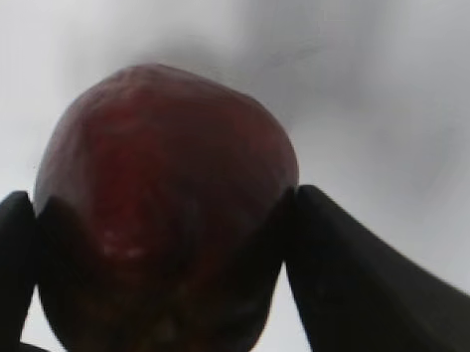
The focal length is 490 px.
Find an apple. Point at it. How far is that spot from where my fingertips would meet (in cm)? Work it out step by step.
Where the fingertips would meet: at (165, 230), depth: about 12.1 cm
Apple: at (191, 263), depth: about 9.2 cm
Forward = object depth - fingertip depth = 9.2 - 12.1 = -2.9 cm
Right of the fingertips: about 0.5 cm
Down from the fingertips: about 0.0 cm
Straight-line distance = sqrt(forward^2 + right^2 + down^2) = sqrt((-2.9)^2 + 0.5^2 + 0.0^2) = 2.9 cm
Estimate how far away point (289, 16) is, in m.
0.163
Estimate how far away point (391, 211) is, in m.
0.205
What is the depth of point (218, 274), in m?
0.094
